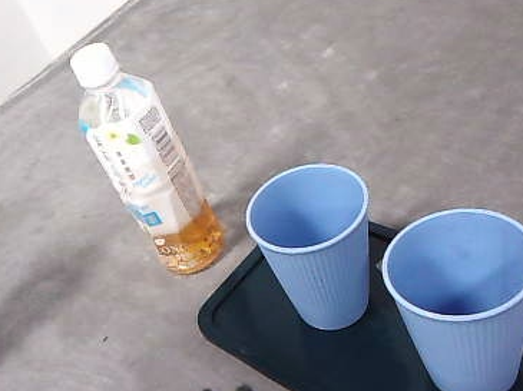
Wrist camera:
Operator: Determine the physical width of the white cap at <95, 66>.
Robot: 3.1 cm
